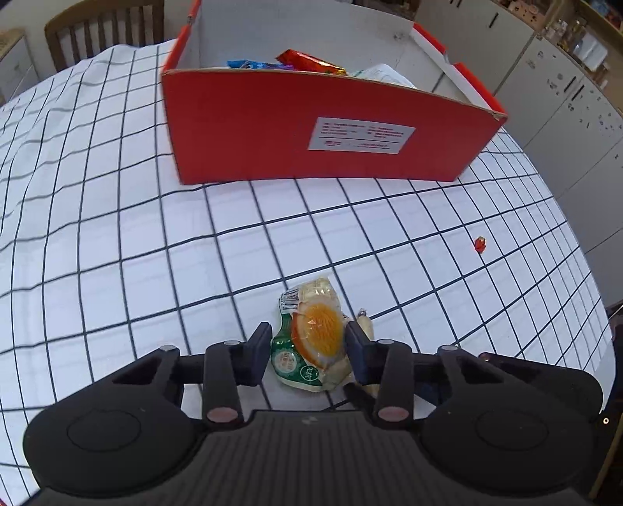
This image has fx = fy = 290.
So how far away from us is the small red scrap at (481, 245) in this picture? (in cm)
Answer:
The camera is 24.9 centimetres from the small red scrap at (481, 245).
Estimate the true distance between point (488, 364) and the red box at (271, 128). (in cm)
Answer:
They're about 18.1 centimetres apart.
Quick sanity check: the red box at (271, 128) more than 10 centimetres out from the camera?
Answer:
Yes.
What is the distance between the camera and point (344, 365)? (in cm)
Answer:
Somewhere near 14.6 centimetres.
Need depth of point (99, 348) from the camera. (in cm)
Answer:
Point (99, 348) sits about 15.3 centimetres away.
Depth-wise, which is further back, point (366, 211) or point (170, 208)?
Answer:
My answer is point (366, 211).
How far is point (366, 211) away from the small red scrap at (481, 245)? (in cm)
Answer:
roughly 12.3 centimetres
